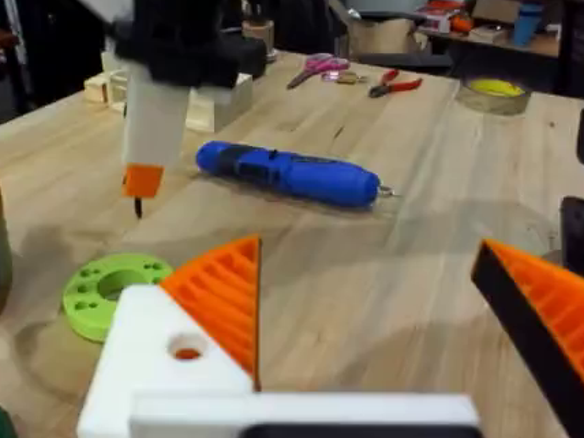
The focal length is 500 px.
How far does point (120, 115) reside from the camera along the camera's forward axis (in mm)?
709

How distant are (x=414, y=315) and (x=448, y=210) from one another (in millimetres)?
178

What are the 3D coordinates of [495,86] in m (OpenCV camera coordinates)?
(0.328, -0.214, 0.836)

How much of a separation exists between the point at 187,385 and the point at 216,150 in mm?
454

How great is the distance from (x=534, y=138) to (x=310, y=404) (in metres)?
0.723

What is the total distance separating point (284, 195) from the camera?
550mm

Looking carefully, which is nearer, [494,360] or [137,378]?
[137,378]

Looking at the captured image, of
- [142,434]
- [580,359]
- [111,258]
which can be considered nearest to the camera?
[142,434]

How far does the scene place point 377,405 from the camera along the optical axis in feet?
0.340

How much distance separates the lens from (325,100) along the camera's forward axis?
0.803m

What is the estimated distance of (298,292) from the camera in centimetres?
42.0

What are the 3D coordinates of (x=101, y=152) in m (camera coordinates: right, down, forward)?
(-0.241, -0.085, 0.610)

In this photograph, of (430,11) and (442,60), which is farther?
(430,11)

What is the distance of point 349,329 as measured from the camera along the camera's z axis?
39.1 centimetres

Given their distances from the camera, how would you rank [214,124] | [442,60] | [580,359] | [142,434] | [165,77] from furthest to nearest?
[442,60]
[214,124]
[165,77]
[580,359]
[142,434]

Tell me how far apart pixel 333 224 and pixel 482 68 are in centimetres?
191.6

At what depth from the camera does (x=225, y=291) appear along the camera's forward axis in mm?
164

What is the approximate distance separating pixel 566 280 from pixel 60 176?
1.716 ft

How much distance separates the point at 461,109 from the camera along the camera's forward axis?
2.629 ft

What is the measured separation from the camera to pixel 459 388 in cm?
35.4

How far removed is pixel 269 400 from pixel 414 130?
0.666 metres

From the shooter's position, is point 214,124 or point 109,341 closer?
point 109,341

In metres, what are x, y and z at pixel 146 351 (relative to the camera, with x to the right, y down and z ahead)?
(-0.039, 0.035, 0.130)
